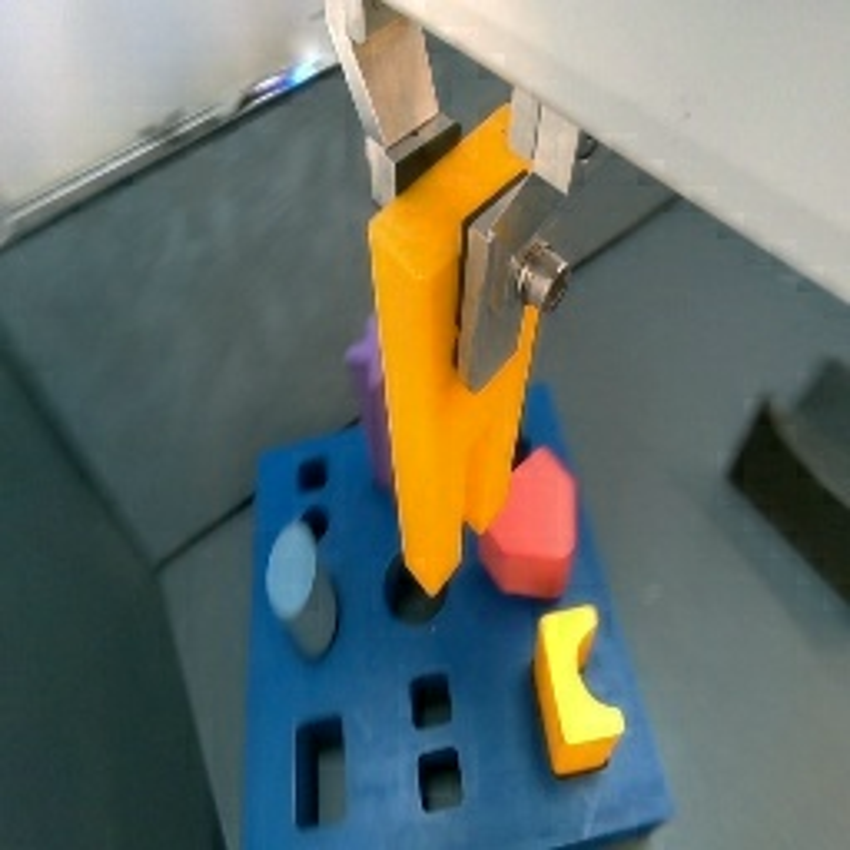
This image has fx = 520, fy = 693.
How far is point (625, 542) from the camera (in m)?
0.390
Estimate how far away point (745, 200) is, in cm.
6.4
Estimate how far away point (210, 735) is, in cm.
35.9
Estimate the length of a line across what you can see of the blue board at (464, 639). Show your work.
True size ≈ 22.9 cm
Edge pixels: (254, 639), (622, 639)
Size in pixels = 622 - 254 = 368 px
